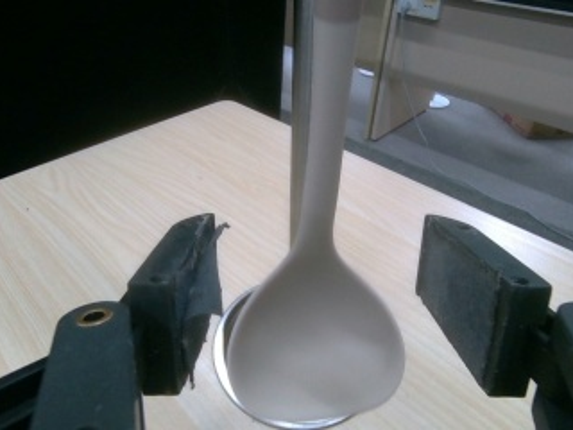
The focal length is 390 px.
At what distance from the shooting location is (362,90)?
92.98 inches

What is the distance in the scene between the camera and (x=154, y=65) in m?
1.115

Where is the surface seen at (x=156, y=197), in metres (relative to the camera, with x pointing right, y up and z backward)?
(-0.166, 0.022, -0.496)

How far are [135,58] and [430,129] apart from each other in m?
1.726

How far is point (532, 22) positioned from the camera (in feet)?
4.618

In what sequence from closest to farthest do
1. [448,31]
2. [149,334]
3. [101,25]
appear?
[149,334], [101,25], [448,31]

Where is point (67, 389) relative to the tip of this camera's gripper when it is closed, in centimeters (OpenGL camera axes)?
(-3.6, -1.6, 6.3)

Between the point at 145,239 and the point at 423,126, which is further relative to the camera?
the point at 423,126

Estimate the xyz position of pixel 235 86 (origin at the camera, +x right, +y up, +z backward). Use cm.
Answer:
(-19.0, 47.6, -144.2)

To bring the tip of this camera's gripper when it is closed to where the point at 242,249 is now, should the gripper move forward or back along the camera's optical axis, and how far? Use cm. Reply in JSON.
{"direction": "forward", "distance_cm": 31.5}

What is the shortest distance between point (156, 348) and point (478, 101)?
1.873 meters

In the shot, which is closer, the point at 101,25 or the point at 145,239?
the point at 145,239

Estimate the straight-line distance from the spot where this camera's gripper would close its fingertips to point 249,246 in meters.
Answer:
0.324

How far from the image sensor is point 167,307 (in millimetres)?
68

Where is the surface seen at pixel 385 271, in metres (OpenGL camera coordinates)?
(0.105, -0.060, -0.413)

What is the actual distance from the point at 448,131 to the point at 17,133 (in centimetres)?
208.8

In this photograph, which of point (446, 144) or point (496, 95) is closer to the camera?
point (496, 95)

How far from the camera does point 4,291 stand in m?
0.374

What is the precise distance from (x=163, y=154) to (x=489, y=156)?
1931 millimetres

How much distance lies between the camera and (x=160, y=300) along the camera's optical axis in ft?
0.222

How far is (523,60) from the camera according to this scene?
1.485 metres

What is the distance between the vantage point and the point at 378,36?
5.633 ft

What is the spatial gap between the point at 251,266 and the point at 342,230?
0.122m

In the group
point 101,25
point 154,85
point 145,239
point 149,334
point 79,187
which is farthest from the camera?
point 154,85

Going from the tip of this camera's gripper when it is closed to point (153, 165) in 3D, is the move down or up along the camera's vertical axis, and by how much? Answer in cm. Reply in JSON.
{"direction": "up", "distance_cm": 7.7}

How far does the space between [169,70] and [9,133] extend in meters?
0.488

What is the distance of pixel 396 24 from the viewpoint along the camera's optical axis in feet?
5.495
